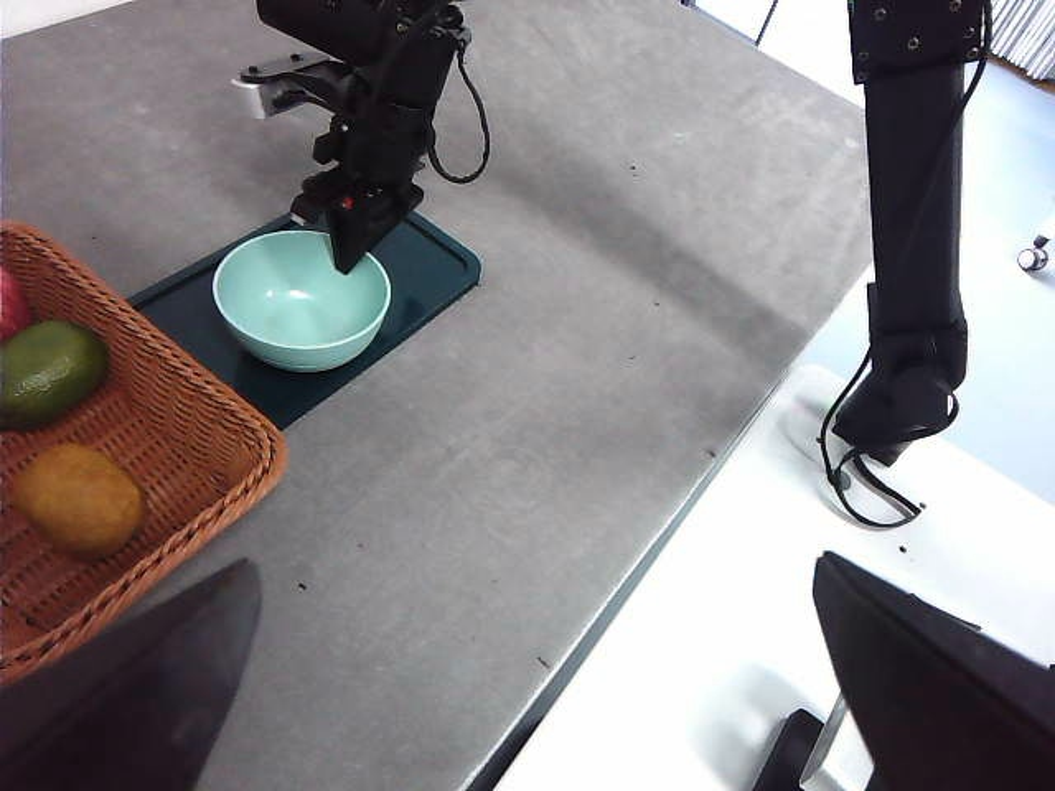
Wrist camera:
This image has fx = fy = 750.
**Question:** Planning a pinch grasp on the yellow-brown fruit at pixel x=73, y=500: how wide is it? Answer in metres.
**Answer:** 0.068 m

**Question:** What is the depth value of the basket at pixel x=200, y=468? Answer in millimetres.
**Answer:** 496 mm

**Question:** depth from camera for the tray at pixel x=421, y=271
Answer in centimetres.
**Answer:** 65.2 cm

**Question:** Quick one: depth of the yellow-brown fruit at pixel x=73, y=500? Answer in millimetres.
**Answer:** 423 mm

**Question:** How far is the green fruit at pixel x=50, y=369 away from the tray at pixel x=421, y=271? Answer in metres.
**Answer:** 0.288 m

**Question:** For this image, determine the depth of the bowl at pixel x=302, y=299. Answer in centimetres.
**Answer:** 59.9 cm

